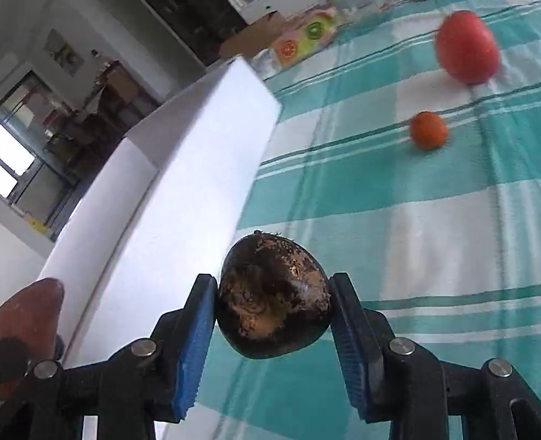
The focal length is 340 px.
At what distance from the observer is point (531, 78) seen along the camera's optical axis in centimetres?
21.0

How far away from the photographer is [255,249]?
11.1 centimetres

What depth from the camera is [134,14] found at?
11.503ft

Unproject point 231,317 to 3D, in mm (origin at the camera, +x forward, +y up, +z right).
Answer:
(110, -33, -13)

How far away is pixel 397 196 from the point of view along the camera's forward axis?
0.806ft

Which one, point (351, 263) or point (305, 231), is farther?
point (305, 231)

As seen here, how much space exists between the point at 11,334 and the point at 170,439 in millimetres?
179

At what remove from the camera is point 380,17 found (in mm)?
461

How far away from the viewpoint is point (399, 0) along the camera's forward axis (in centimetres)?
46.1

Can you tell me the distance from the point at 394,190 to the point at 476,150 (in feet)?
0.241

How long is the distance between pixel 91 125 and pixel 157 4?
1.919m

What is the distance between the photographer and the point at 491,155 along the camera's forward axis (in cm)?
20.6

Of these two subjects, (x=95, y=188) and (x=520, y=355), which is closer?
(x=520, y=355)

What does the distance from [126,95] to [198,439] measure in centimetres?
443.0

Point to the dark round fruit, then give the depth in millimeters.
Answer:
(273, 302), 104 millimeters

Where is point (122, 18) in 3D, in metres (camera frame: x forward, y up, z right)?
(3.549, 2.614, -1.964)

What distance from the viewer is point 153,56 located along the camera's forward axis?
405.0 cm

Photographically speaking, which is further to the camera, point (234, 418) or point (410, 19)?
point (410, 19)
